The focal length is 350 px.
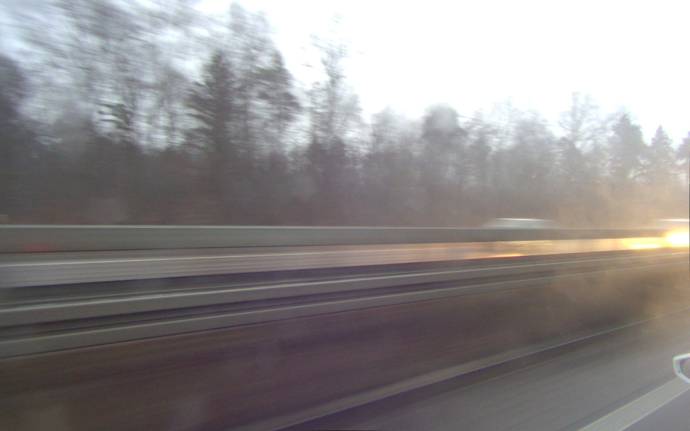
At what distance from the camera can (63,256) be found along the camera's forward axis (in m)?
2.59

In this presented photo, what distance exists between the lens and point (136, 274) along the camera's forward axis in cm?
306

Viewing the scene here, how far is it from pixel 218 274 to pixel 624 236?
8318 mm

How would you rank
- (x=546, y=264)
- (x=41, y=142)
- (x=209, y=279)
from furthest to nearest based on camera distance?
1. (x=41, y=142)
2. (x=546, y=264)
3. (x=209, y=279)

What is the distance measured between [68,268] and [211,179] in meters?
29.9

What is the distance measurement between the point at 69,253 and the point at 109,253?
263mm

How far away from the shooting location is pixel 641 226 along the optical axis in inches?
299

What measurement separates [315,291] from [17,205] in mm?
2345

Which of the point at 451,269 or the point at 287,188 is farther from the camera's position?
the point at 287,188

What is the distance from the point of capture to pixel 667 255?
7815mm

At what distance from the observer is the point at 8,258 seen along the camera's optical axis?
239cm

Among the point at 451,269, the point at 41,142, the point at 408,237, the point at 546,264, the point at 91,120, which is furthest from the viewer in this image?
the point at 91,120

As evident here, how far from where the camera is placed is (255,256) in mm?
3448

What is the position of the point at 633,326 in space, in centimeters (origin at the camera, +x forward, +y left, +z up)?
(507, -409, -149)

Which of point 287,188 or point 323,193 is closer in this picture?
point 287,188

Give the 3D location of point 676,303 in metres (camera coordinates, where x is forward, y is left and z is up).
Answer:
(6.05, -5.63, -1.41)

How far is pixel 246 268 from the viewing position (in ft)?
12.5

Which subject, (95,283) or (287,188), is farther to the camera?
(287,188)

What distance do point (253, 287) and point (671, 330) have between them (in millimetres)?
5800

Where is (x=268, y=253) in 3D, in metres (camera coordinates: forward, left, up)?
(3.55, 0.79, -0.34)

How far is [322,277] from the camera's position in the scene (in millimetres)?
3956

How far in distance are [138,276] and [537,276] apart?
5.13 m

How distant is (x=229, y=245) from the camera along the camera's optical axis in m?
3.22
